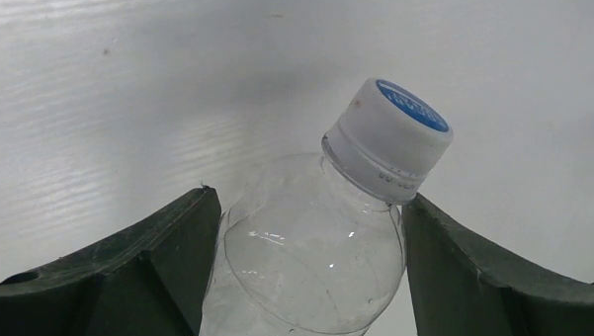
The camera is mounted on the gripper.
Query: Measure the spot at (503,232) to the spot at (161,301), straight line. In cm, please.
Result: 32.3 centimetres.
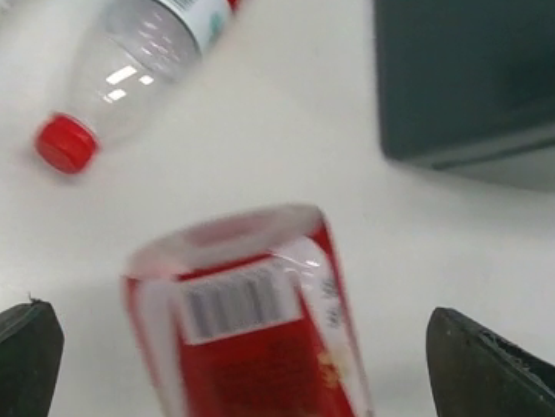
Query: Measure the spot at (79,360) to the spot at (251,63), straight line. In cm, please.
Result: 23.9 centimetres.
